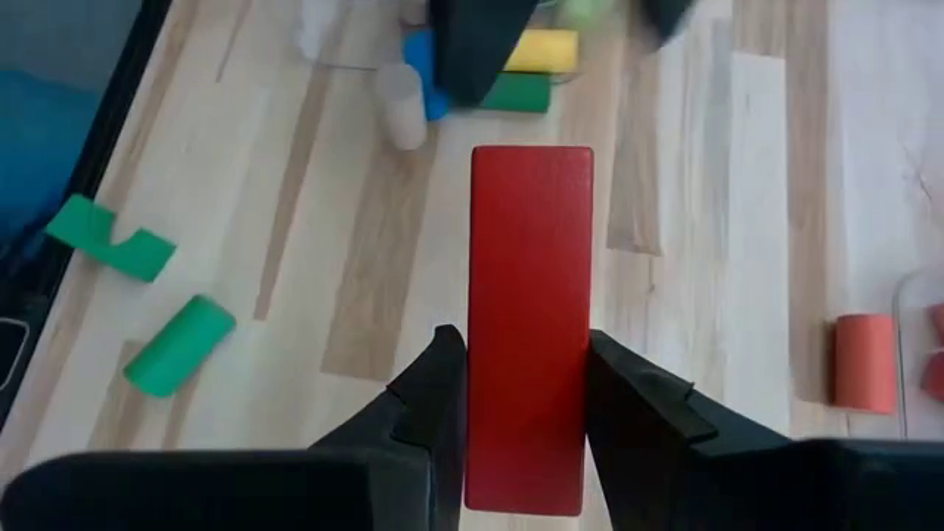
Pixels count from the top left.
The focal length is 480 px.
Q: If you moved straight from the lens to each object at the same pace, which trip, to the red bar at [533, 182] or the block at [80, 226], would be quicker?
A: the red bar
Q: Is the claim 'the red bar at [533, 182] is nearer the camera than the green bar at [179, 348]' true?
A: yes
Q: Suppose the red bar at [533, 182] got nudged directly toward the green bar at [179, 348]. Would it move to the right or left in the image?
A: left
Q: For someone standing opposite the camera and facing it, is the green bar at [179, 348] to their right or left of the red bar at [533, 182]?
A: right
